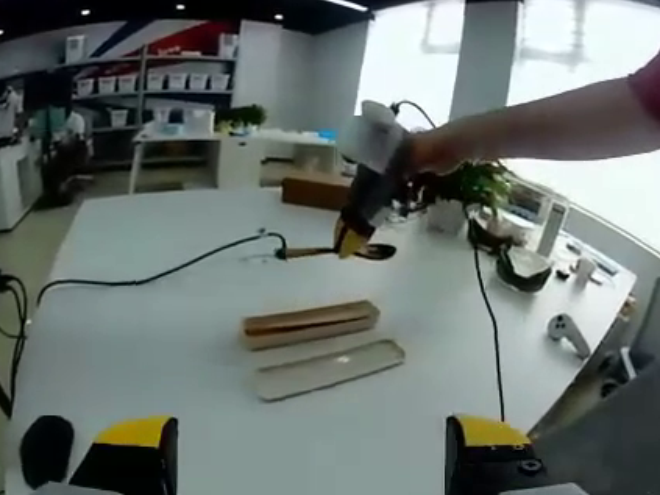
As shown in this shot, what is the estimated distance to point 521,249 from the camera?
1.09 m

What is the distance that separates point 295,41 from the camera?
5199 mm

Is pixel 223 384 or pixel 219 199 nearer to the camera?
pixel 223 384

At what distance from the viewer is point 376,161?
359mm

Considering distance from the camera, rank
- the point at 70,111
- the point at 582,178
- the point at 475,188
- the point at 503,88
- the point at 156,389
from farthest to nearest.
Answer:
the point at 70,111 → the point at 503,88 → the point at 582,178 → the point at 475,188 → the point at 156,389

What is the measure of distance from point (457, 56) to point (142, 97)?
188.39 inches

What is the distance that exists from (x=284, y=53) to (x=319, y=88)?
0.95 meters

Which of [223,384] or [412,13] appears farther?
[412,13]

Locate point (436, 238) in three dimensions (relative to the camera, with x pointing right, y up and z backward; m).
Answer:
(0.346, 0.033, -1.040)

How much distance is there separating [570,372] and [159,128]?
12.218 ft

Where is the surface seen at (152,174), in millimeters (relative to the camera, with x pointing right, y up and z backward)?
(-2575, 1104, -4226)

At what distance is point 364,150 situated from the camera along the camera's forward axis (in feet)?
1.16

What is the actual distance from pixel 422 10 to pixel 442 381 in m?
4.28

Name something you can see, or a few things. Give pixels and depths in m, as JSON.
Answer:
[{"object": "table", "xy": [147, 344], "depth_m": 0.419}, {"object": "wooden cutlery case", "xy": [309, 322], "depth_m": 0.511}]

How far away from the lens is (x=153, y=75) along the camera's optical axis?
4466 millimetres

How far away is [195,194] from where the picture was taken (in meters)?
1.09

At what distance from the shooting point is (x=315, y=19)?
4969mm

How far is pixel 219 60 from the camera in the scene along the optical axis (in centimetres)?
482.2
